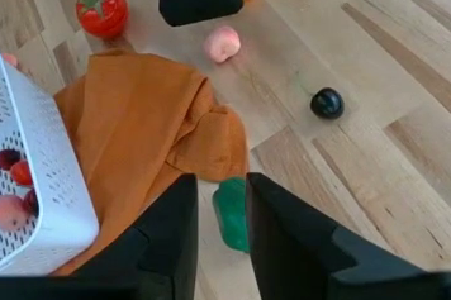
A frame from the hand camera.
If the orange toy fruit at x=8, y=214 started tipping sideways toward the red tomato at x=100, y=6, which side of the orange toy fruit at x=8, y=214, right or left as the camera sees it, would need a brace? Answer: Right
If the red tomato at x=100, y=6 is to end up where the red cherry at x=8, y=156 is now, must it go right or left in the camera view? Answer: Left
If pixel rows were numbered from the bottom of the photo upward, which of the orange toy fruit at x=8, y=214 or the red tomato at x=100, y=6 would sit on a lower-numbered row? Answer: The orange toy fruit
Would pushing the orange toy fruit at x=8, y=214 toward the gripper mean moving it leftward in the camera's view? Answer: No
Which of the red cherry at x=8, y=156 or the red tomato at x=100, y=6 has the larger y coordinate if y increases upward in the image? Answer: The red tomato
